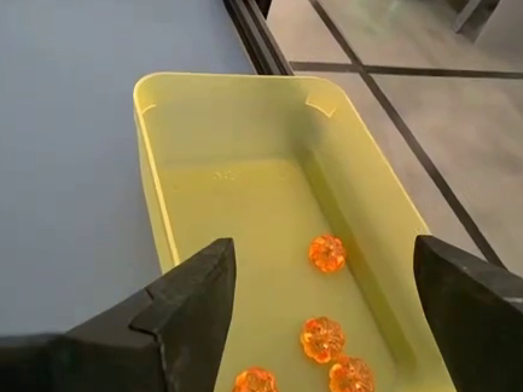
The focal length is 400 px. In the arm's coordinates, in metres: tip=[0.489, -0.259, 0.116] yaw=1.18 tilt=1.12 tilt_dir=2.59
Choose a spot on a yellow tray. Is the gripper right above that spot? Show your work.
Yellow tray: pixel (228, 183)
Where the gripper would land: (230, 379)
Gap right in the image ≈ -0.015 m
Gap up in the image ≈ 0.120 m
Image right, in the arm's axes = (cos(yaw), sin(yaw)) = (cos(1.18), sin(1.18)) = (0.381, 0.925)
Image up, in the arm's axes = (-sin(yaw), cos(yaw)) = (-0.925, 0.381)
Move = gap right * image right + gap up * image up = -0.015 * (0.381, 0.925) + 0.120 * (-0.925, 0.381) = (-0.117, 0.032) m
New position = tip + move = (0.489, -0.259) + (-0.117, 0.032) = (0.372, -0.227) m
Length of the move = sqrt((-0.117)^2 + 0.032^2) = 0.121 m
Lined up (within 0.02 m)? 0.121 >= 0.02, so no
